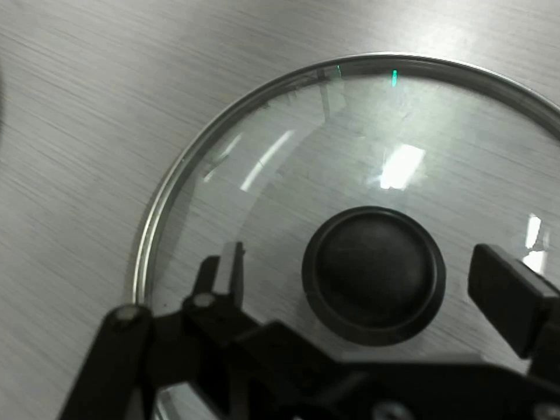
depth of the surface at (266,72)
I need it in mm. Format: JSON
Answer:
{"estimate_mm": 260}
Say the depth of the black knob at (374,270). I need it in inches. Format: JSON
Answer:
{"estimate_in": 6.9}
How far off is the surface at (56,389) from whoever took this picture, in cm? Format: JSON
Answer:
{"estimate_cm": 23.7}
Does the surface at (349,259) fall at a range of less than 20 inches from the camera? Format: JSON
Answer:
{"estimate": true}
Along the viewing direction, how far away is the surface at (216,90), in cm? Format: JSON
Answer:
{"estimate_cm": 26.4}
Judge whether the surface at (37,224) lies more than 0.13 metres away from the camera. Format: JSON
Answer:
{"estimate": true}
